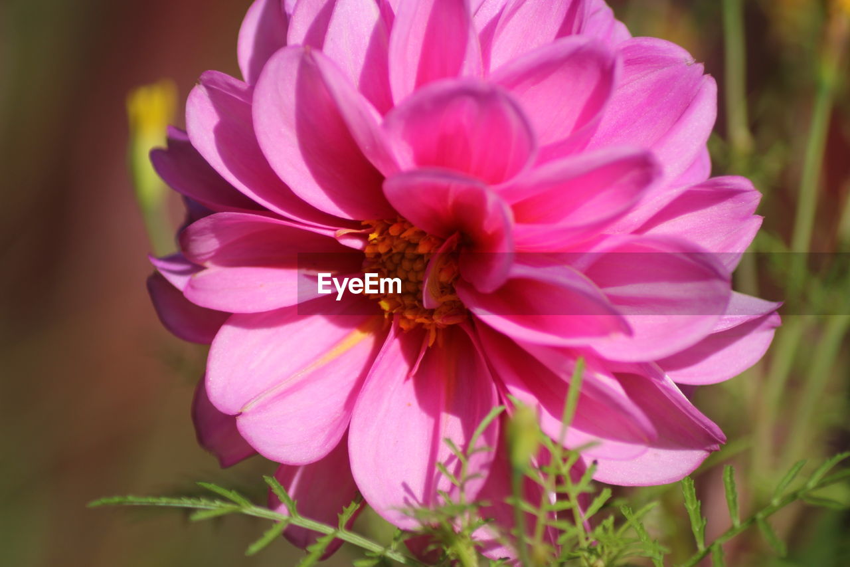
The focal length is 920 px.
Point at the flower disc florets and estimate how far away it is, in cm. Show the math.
Location: (414, 275)
Edge pixels: (379, 221), (447, 325)
Apparent size = sqrt((447 - 379)**2 + (325 - 221)**2) = 124 px
Actual size ~ 1.8 cm
Depth = focal length * actual size / apparent size = 920 * 1.8 / 124 = 13.4 cm
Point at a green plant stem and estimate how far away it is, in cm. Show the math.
Location: (275, 518)
Edge pixels: (91, 502), (424, 564)
Apparent size = sqrt((424 - 91)**2 + (564 - 502)**2) = 339 px
Actual size ~ 4.4 cm
Depth = focal length * actual size / apparent size = 920 * 4.4 / 339 = 11.9 cm
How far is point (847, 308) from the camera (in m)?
0.173
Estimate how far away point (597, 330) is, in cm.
11.5
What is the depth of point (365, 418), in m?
0.131
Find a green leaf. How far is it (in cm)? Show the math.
Location: (161, 502)
Edge pixels: (90, 502), (231, 504)
Apparent size = sqrt((231 - 90)**2 + (504 - 502)**2) = 141 px
Actual size ~ 1.8 cm
Depth = focal length * actual size / apparent size = 920 * 1.8 / 141 = 11.7 cm
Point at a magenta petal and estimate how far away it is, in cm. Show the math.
Location: (420, 422)
Edge pixels: (384, 518), (455, 325)
Apparent size = sqrt((455 - 384)**2 + (518 - 325)**2) = 206 px
Actual size ~ 2.9 cm
Depth = focal length * actual size / apparent size = 920 * 2.9 / 206 = 13.0 cm
